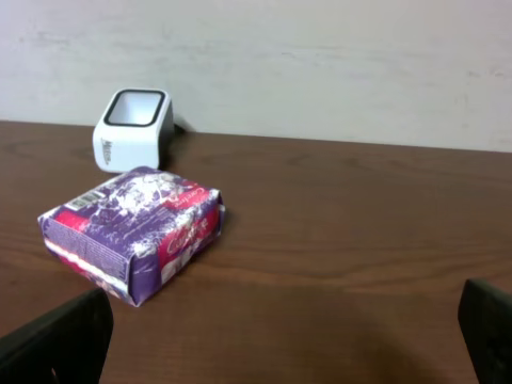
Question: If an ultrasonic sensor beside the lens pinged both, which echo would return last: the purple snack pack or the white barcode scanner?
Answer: the white barcode scanner

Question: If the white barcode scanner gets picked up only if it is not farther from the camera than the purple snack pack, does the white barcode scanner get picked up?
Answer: no

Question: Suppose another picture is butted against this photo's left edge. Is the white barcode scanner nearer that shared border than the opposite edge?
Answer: yes

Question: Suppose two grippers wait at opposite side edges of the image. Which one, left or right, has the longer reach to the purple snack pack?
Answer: right

